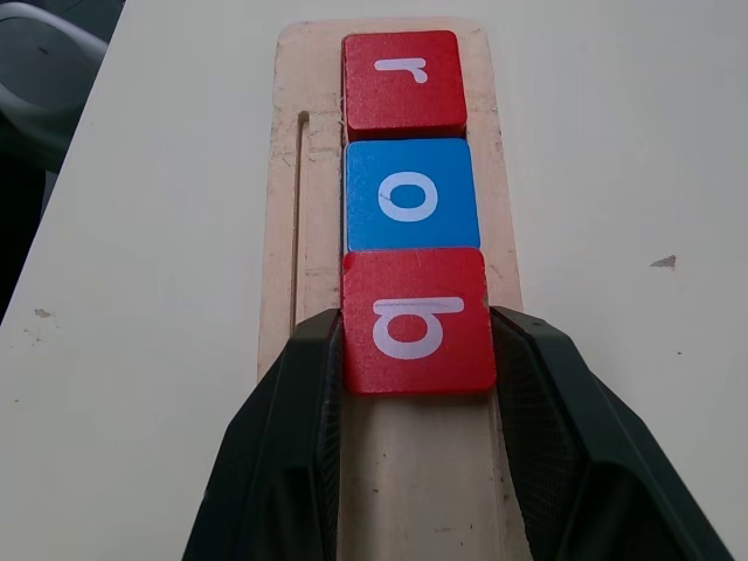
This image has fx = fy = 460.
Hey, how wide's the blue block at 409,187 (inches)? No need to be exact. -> 1 inch
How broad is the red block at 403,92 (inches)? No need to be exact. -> 1 inch
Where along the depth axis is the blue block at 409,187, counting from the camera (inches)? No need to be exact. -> 4 inches
